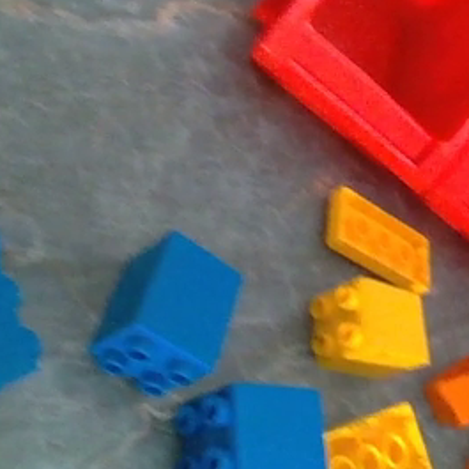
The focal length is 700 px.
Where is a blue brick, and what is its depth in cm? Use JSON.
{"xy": [250, 436], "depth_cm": 22.3}
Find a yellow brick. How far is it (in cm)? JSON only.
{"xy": [369, 330], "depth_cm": 28.5}
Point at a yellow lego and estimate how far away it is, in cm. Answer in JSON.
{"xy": [377, 453], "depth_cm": 27.1}
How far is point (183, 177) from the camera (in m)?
0.29
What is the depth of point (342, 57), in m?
0.34
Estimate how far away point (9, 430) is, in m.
0.20
